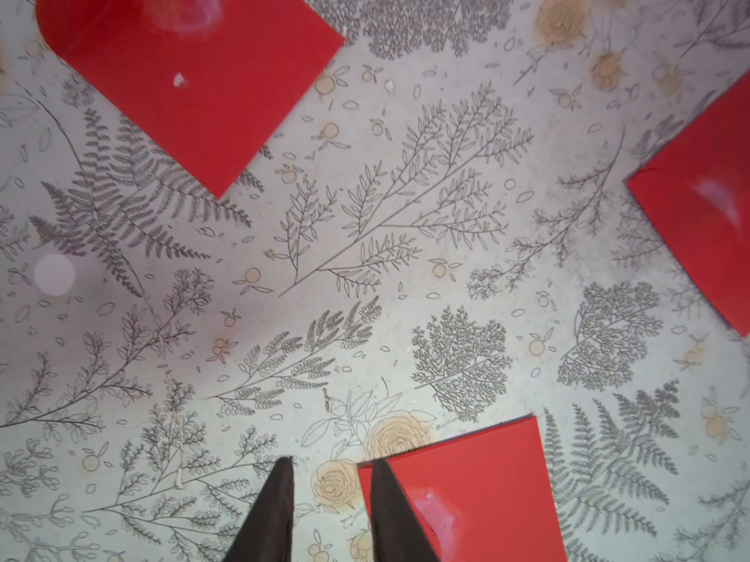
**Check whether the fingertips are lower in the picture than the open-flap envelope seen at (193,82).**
yes

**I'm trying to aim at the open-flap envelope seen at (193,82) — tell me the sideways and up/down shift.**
3.1 inches left, 4.2 inches up

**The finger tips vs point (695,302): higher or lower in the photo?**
lower

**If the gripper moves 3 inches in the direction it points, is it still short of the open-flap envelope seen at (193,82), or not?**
yes

